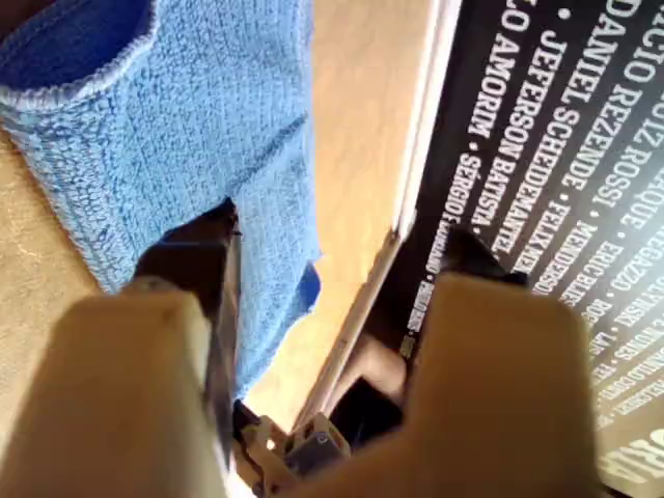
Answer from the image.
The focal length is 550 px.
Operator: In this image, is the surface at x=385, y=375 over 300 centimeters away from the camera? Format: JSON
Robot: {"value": false}
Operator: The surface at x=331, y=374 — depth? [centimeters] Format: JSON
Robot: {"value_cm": 71.9}
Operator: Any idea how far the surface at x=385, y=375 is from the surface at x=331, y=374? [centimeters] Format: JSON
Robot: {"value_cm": 50.1}
